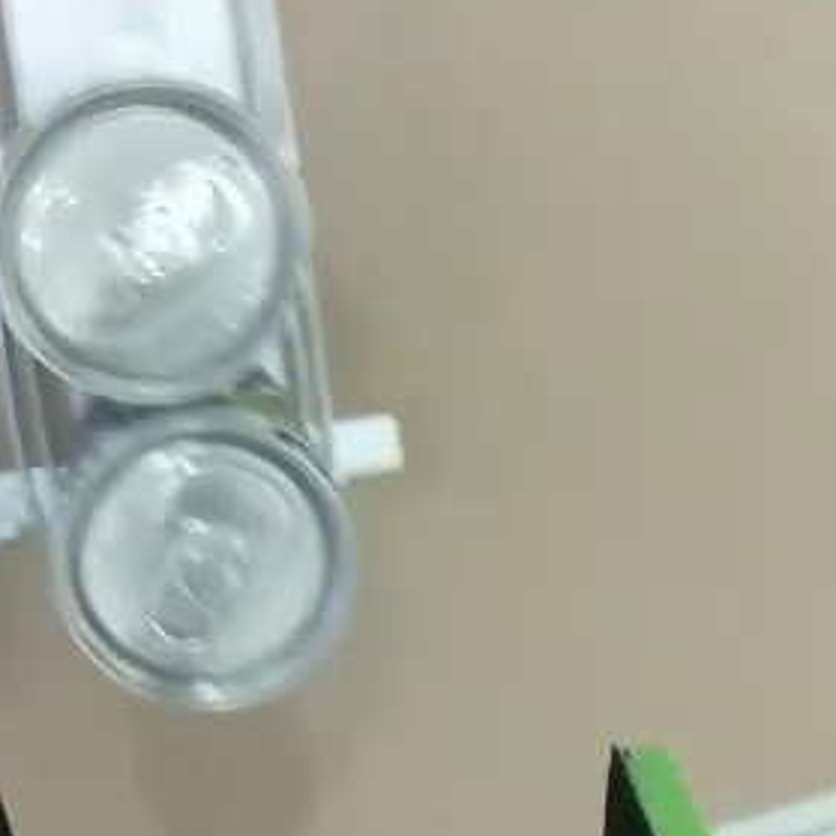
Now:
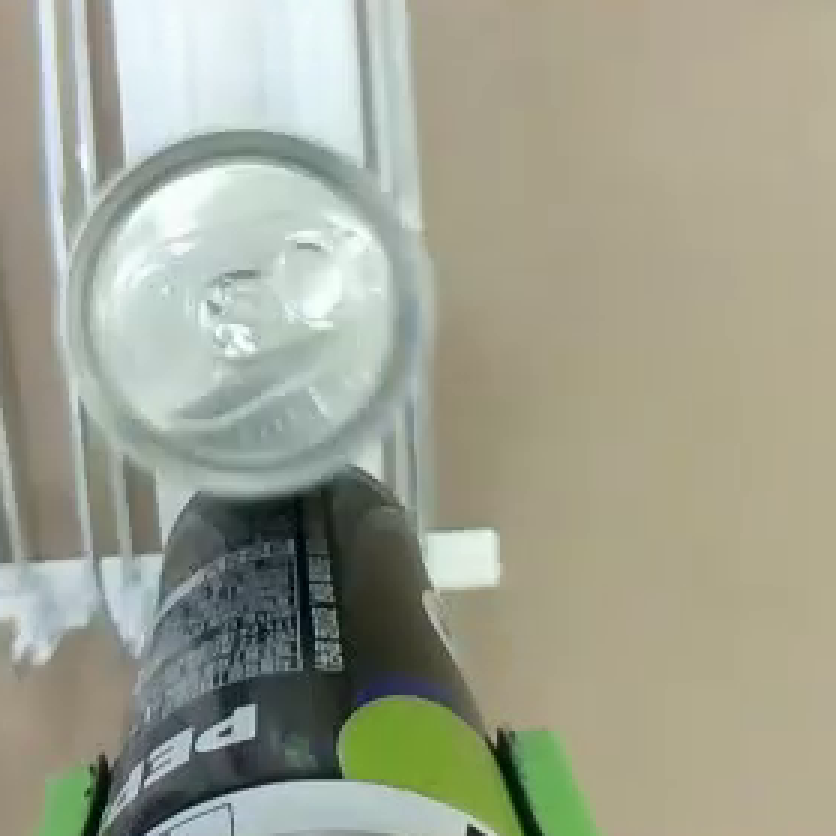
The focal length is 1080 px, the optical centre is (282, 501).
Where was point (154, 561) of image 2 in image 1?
[75, 470]
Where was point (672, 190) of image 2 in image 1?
[527, 99]
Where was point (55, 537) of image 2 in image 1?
out of view
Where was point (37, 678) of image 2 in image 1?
out of view
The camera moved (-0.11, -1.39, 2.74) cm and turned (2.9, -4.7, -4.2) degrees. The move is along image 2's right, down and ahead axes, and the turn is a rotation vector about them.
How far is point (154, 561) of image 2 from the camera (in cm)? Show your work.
Match in image 1: (75, 470)
Lens distortion: small
With the camera's turn undone = (75, 470) rotated by (-2.9, 4.7, 4.2) degrees = (166, 513)
Parallax in y = 513 - 561 = -48 px
Pixels from centre = 513 - 501 = 12 px
Depth = (focal length * move down - pixels from centre * move ahead) / parallax = (1080 * (-1.39) - 12 * 2.74) / (-48) = (-1501.2 - 32.88) / (-48) = -1534.08 / (-48) = 32.0 cm
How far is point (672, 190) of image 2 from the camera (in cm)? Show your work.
Match in image 1: (527, 99)
Lens distortion: too large to triangulate
Depth: about 29.2 cm
